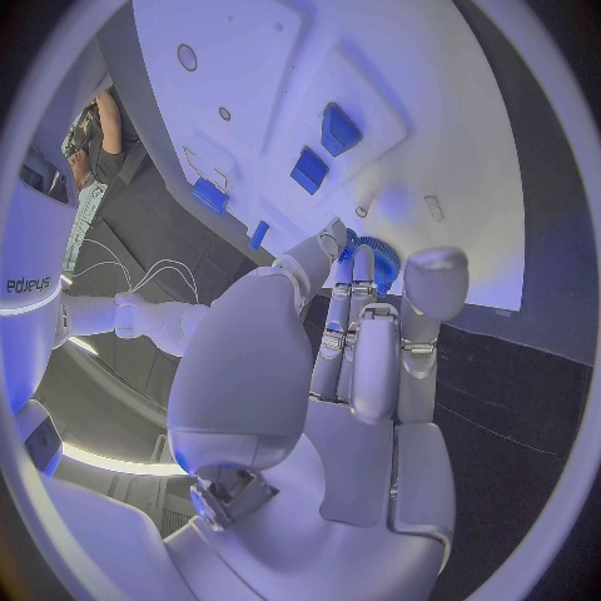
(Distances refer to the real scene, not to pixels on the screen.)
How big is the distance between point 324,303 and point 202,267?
918 mm

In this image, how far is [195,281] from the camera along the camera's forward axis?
1.08m

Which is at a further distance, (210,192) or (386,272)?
(210,192)

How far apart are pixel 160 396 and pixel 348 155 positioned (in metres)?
1.59

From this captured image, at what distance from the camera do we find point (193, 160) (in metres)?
0.17

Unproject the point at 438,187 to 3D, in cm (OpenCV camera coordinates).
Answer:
(8.4, -5.7, 7.7)

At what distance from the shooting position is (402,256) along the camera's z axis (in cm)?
15.0

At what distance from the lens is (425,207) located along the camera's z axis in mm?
96

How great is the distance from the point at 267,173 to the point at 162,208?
129.9 centimetres

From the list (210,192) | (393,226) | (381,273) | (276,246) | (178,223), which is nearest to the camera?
(393,226)

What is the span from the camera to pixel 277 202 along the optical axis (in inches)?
7.58

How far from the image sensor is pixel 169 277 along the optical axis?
97.6 cm

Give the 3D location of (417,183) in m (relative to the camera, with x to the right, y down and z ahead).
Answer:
(0.073, -0.061, 0.086)

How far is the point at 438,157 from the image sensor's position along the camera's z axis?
0.208 feet

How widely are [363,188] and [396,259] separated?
68 mm

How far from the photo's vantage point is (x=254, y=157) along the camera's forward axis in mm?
138

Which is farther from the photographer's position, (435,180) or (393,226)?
(393,226)

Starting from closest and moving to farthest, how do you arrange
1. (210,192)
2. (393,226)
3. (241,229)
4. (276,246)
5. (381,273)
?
(393,226)
(381,273)
(210,192)
(276,246)
(241,229)

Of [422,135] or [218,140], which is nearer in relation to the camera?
[422,135]

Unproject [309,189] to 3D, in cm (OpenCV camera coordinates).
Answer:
(0.5, -6.5, 11.3)

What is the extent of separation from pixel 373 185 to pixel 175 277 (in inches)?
51.32

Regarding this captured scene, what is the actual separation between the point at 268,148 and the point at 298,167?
0.05 meters

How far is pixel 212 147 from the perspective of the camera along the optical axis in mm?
149
